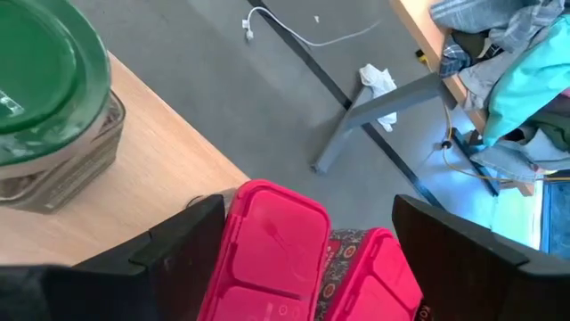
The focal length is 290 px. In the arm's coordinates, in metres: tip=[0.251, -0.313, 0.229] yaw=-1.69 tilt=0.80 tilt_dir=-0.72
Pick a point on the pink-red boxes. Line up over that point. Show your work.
Pink-red boxes: pixel (268, 250)
Going straight down, the gripper lands at: (298, 209)
Error right in the image ≈ -0.012 m
Error up in the image ≈ -0.016 m
Image right, in the arm's axes = (cos(yaw), sin(yaw)) = (cos(-1.69), sin(-1.69)) = (-0.119, -0.993)
Image up, in the arm's axes = (-sin(yaw), cos(yaw)) = (0.993, -0.119)
Move = error right · image right + error up · image up = -0.012 · (-0.119, -0.993) + (-0.016) · (0.993, -0.119) = (-0.014, 0.014) m
New position = tip + move = (0.251, -0.313) + (-0.014, 0.014) = (0.237, -0.299) m
Length of the move = √((-0.014)² + 0.014²) = 0.01980 m
Lined up already (within 0.02 m)? 0.01980 < 0.02, so yes
